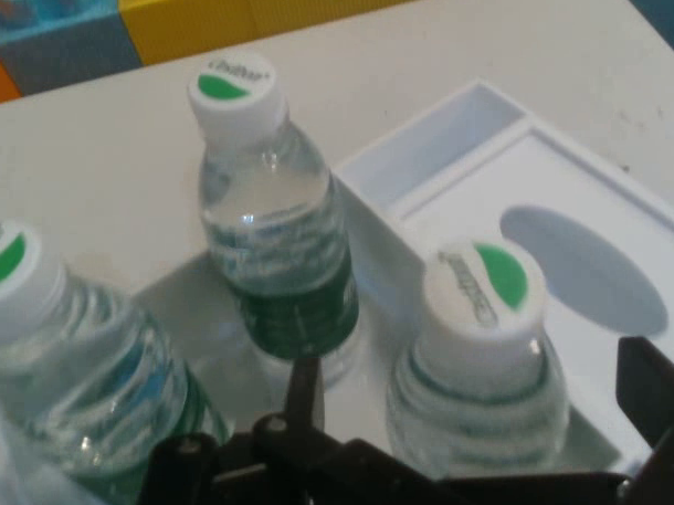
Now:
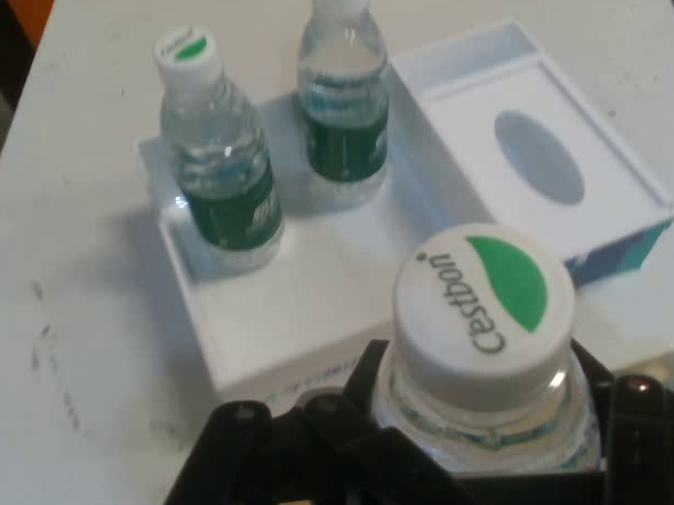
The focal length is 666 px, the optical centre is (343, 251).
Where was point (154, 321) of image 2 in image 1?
out of view
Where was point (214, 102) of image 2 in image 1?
[64, 334]
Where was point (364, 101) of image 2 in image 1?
[312, 249]
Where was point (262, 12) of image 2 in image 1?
[149, 138]
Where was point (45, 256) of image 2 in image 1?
out of view
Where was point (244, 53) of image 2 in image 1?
[136, 195]
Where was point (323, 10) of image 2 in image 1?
[219, 138]
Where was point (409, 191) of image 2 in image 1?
[400, 340]
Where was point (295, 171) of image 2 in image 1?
[236, 348]
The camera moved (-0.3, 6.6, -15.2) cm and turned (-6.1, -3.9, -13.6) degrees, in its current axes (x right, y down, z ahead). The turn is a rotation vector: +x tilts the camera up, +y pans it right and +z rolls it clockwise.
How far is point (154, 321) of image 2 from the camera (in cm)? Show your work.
Match in image 1: out of view, so can't triangulate
Depth by eye ≈ 47.0 cm
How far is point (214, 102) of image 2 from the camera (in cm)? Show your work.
Match in image 1: (64, 334)
Lens distortion: small
Corrected for the turn = (64, 334) rotated by (6.1, 3.9, 13.6) degrees = (113, 202)
Shift in x = 113 - 214 = -101 px
Pixels from centre = 113 - 343 = -230 px
Depth = (focal length * move right - pixels from centre * move ahead) / shift = (666 * (-0.3) - (-230) * (-15.2)) / (-101) = (-199.8 - 3496) / (-101) = -3695.8 / (-101) = 36.6 cm
